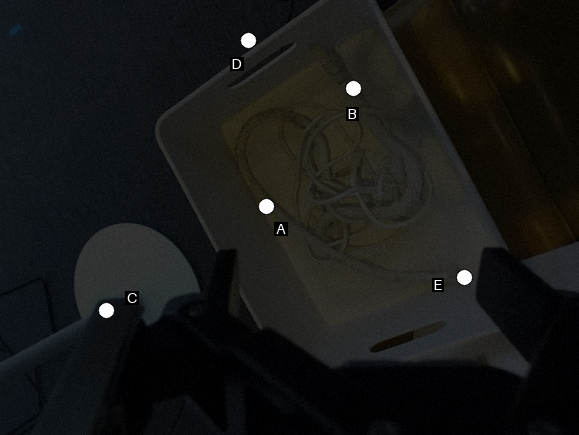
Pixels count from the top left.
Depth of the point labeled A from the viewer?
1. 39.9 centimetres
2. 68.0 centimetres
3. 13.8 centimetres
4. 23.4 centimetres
2.

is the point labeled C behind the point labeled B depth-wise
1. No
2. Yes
1.

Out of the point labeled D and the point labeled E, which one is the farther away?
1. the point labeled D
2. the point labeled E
1.

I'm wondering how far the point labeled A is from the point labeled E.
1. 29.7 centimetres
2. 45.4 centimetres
1.

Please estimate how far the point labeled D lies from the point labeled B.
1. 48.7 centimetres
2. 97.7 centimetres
2.

